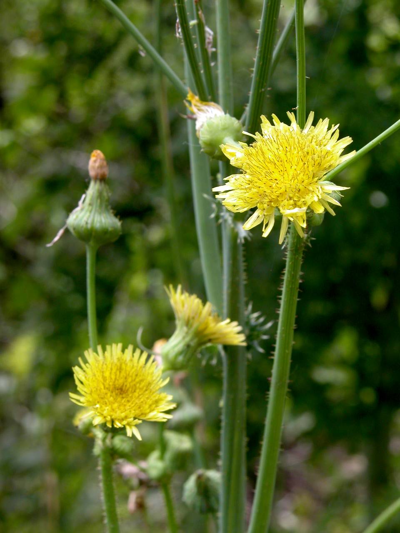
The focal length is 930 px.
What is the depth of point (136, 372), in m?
0.16
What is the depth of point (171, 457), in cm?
19.4
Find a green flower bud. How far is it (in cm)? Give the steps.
Position in the image: (95, 208)
Endpoints: (93, 243), (97, 150)
Span in pixels = sqrt((97 - 93)^2 + (243 - 150)^2) = 93 px
Physical span ≈ 1.8 cm
Distance = focal length * physical span / span in pixels = 930 * 1.8 / 93 = 18.0 cm
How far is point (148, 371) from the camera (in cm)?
16.5
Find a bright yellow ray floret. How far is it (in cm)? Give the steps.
Position in the image: (284, 173)
Endpoints: (230, 209), (349, 137)
Span in pixels = sqrt((349 - 230)^2 + (209 - 137)^2) = 139 px
Physical span ≈ 2.2 cm
Distance = focal length * physical span / span in pixels = 930 * 2.2 / 139 = 14.7 cm
